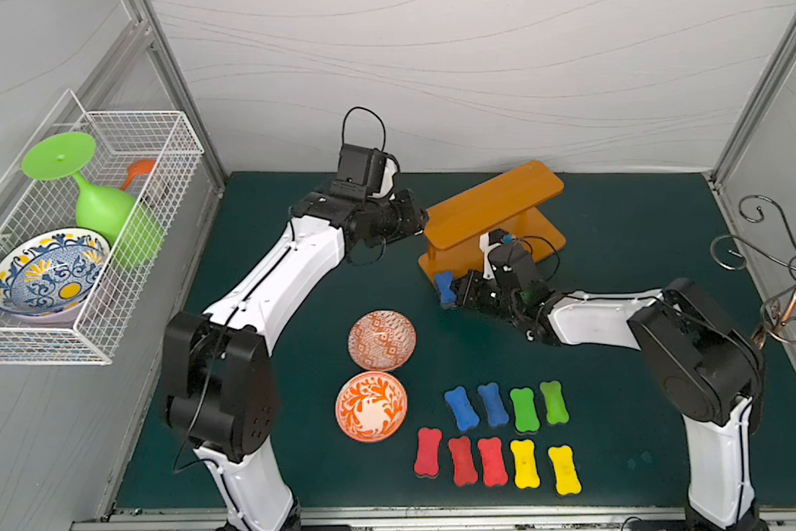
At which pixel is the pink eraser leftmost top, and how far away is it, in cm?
(427, 462), 82.2 cm
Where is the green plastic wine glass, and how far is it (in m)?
(115, 220), 0.642 m
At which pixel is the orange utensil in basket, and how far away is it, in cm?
(137, 168), 78.7 cm
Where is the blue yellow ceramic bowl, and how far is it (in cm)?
(52, 274), 64.0 cm
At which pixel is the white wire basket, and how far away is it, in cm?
(54, 269), 64.0 cm
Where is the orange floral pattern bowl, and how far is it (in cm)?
(371, 407), 88.6 cm
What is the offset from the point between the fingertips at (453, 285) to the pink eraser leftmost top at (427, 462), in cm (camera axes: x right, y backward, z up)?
-4.1, 16.4, -25.8
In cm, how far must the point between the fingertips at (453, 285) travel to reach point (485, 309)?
12.2
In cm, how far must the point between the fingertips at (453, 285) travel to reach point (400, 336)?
13.5
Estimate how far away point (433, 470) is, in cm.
81.2
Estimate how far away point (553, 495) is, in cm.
79.9
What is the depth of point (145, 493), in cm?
83.0
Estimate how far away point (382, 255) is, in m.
0.778
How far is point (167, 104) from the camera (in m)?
1.060
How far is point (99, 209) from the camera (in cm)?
63.9
